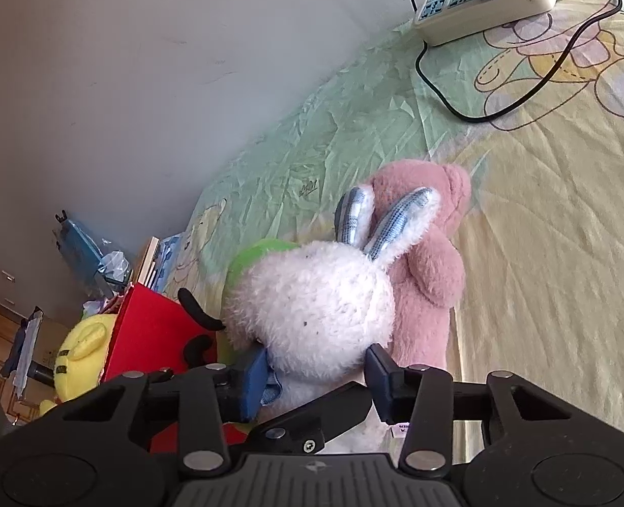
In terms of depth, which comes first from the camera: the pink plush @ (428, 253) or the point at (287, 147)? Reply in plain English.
Of the pink plush @ (428, 253) and the point at (287, 147), the lower depth value goes to the pink plush @ (428, 253).
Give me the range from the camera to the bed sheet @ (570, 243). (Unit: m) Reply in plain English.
The camera is separated from the bed sheet @ (570, 243) by 0.163m.
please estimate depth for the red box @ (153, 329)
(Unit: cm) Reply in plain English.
The camera sees the red box @ (153, 329) at a depth of 25.9cm.
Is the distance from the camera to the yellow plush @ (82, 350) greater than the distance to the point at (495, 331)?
yes
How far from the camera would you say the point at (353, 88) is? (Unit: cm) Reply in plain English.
The point at (353, 88) sits 46.2cm from the camera.
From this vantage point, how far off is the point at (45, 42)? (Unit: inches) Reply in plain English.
The point at (45, 42) lies at roughly 19.6in from the camera.
